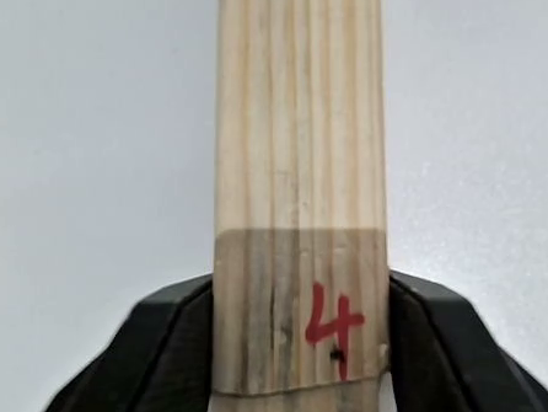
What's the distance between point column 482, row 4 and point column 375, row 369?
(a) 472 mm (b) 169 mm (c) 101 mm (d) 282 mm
(c) 101 mm
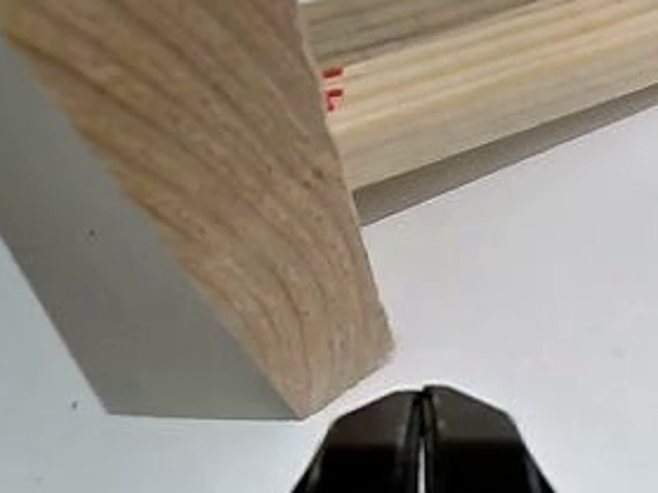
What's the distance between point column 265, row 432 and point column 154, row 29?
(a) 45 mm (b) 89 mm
(b) 89 mm
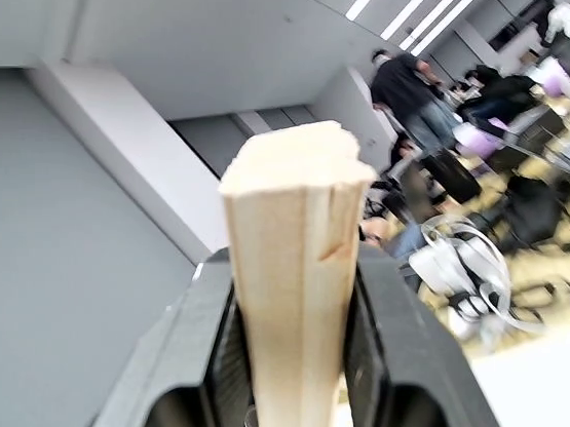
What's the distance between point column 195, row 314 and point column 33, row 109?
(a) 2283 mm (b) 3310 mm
(a) 2283 mm
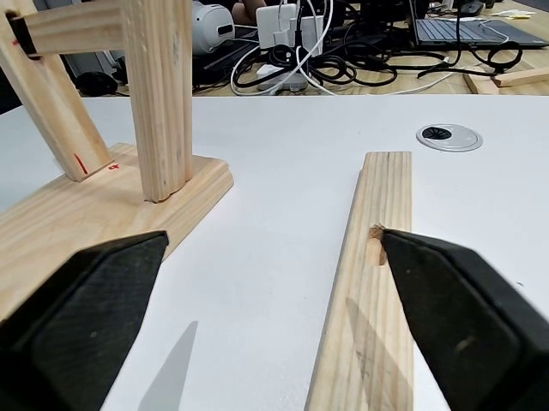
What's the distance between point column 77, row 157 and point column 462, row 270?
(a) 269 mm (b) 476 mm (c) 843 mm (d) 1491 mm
(a) 269 mm
